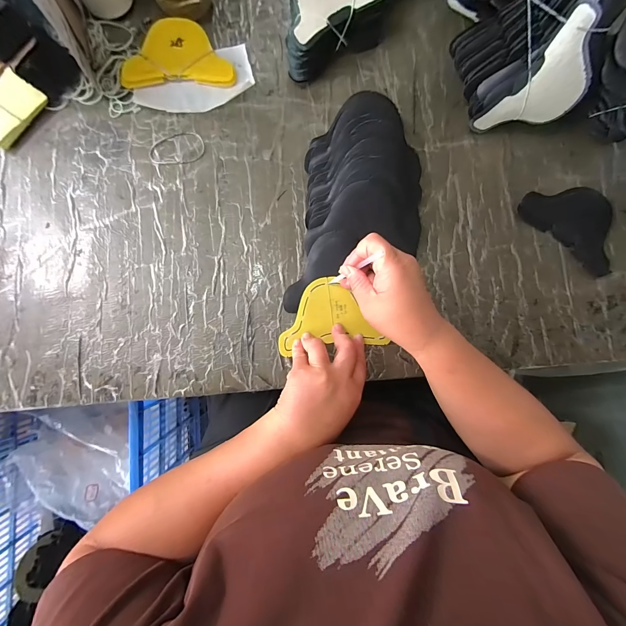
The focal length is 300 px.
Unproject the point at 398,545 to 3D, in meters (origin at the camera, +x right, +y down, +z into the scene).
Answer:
(0.057, 0.155, 0.200)

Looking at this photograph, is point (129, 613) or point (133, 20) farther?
point (133, 20)

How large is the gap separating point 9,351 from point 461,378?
0.516 metres

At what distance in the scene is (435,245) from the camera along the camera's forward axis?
1.281 feet

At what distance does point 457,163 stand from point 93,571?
1.878 feet

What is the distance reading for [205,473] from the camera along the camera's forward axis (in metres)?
0.296

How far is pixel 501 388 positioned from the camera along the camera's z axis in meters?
0.298

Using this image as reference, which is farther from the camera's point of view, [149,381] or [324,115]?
[324,115]

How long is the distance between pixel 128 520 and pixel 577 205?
0.618 meters

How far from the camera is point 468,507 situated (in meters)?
0.221

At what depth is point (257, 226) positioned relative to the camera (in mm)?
387

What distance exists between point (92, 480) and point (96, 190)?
0.694 meters

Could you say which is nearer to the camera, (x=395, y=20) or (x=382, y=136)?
(x=382, y=136)

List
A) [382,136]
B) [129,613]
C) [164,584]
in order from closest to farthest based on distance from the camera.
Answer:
[129,613] < [164,584] < [382,136]

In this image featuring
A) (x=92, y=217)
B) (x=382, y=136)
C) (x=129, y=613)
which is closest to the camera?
(x=129, y=613)

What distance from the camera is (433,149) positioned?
1.322ft

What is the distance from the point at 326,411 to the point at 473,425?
161 millimetres

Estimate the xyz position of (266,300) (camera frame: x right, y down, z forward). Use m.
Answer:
(-0.059, -0.016, 0.378)

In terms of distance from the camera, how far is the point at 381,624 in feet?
0.545

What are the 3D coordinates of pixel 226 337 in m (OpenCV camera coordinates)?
(-0.107, 0.031, 0.372)

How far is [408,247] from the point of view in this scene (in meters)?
0.374

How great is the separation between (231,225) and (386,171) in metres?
0.201

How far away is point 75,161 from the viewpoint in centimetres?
38.6
